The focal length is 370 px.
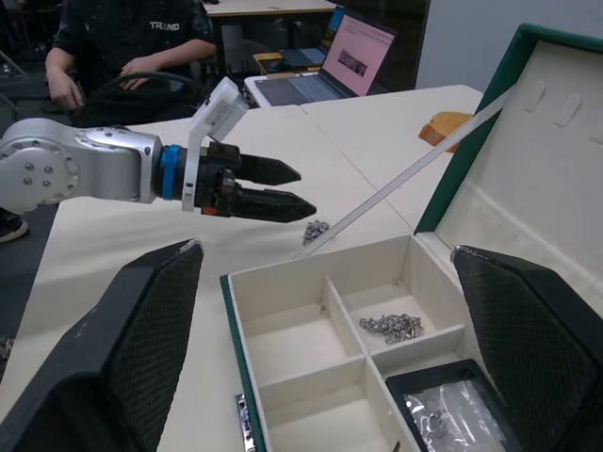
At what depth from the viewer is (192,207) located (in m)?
0.318

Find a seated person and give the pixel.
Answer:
(122, 47)

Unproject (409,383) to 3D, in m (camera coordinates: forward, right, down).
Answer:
(0.252, 0.076, 0.107)

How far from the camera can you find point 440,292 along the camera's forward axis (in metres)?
0.287

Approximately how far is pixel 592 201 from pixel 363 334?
7.09 inches

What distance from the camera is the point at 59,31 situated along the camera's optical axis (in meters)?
1.201

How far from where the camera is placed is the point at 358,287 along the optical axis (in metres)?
0.326

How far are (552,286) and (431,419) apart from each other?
20.7 centimetres

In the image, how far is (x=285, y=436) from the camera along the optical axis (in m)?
0.241

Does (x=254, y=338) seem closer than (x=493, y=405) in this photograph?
No

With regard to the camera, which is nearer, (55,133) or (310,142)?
(55,133)

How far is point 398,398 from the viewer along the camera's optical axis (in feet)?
0.785

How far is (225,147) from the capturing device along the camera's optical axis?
1.087ft

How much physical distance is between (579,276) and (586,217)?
0.035m

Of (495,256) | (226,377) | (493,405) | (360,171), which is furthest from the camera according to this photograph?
(360,171)

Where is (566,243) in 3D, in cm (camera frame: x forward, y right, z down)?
(22.2, 16.4, 0.9)

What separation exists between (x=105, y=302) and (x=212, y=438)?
0.217 metres

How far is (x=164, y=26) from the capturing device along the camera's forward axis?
4.029 feet
